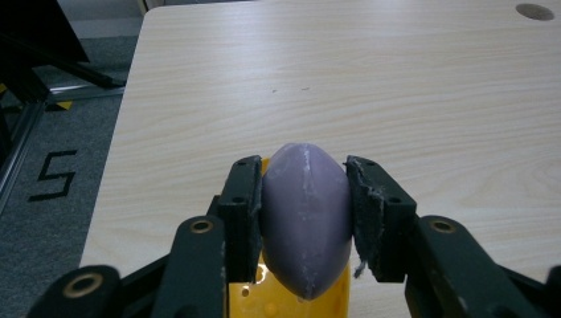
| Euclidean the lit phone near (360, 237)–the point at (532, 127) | not in frame |
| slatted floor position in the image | no slatted floor in view |
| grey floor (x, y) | (41, 244) |
